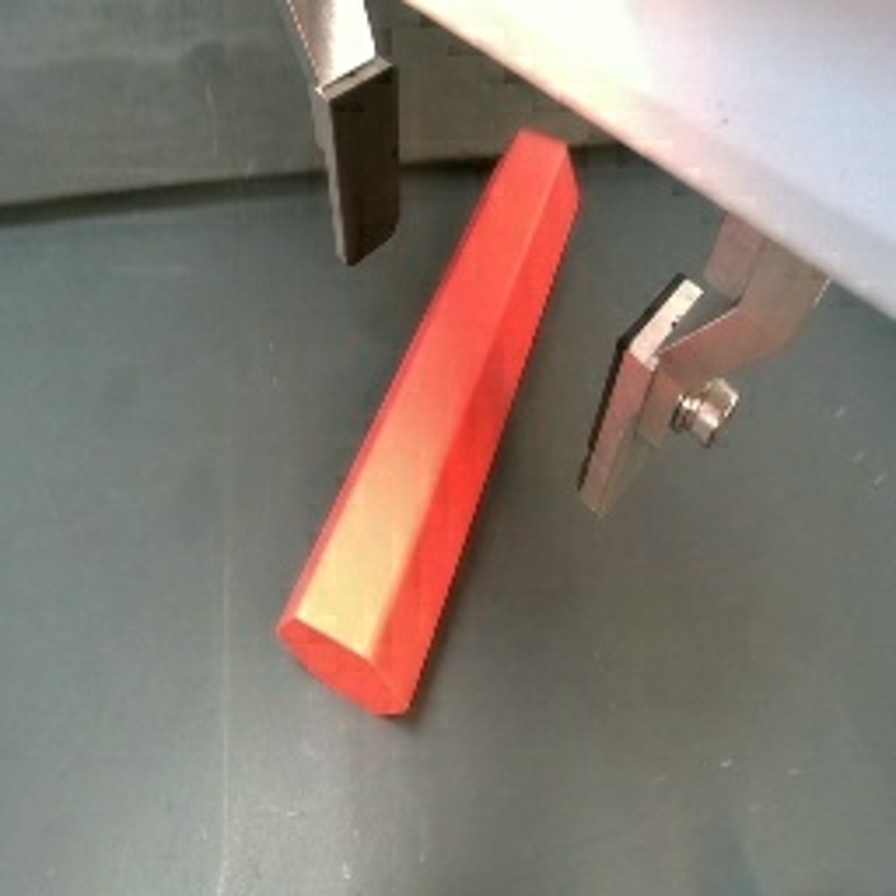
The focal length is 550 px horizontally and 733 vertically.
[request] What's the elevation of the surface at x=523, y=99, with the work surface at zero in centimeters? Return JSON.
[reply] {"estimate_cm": 1.9}
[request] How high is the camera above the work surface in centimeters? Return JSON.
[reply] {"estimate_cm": 13.4}
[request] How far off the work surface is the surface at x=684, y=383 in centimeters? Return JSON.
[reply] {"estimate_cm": 5.7}
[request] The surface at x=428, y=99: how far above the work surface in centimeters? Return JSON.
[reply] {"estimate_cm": 2.1}
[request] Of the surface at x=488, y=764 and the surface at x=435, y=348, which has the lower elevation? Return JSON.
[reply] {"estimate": "surface at x=488, y=764"}
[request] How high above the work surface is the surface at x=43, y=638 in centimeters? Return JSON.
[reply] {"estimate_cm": 0.0}
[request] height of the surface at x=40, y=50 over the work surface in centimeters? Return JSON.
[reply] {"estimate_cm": 3.6}
